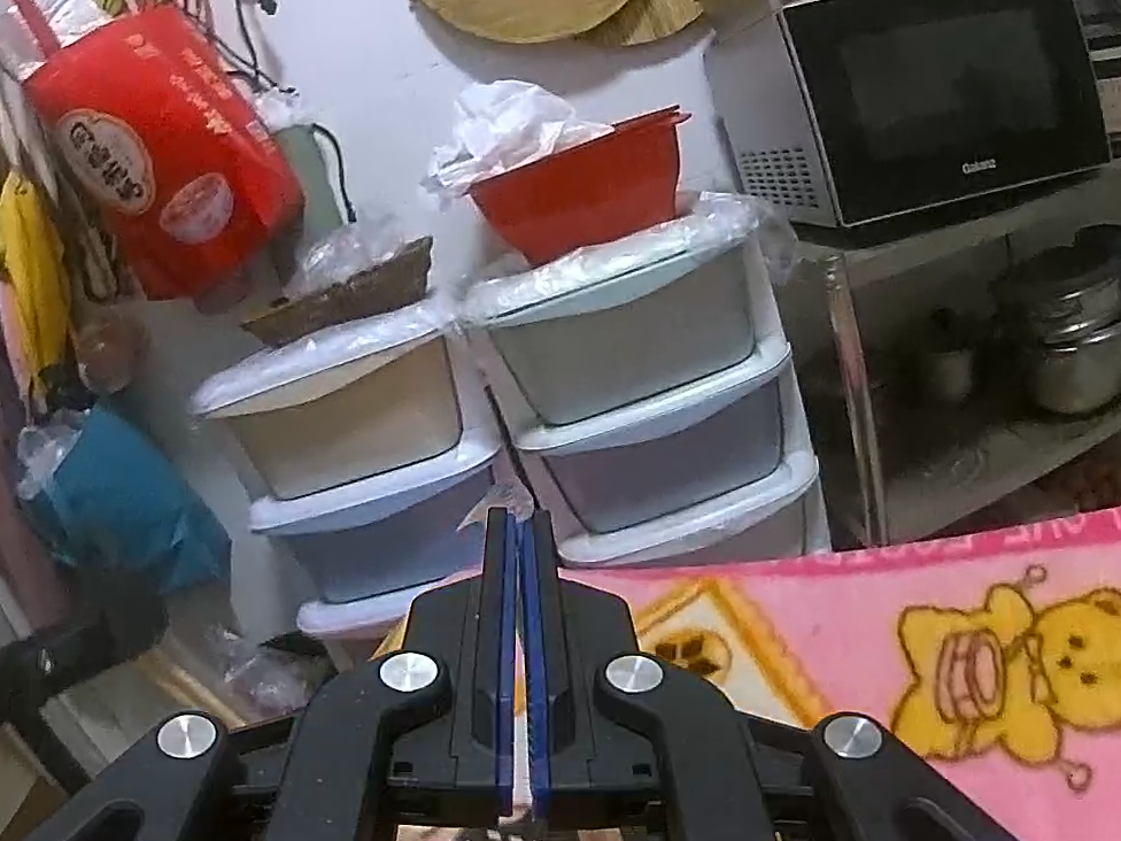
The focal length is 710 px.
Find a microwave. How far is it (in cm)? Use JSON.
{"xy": [876, 102], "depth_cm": 66.6}
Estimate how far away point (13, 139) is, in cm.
98.7
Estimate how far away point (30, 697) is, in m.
0.135
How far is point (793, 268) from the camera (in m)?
0.776
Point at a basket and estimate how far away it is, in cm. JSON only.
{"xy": [392, 284], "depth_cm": 82.4}
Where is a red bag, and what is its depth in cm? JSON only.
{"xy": [187, 180], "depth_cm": 83.1}
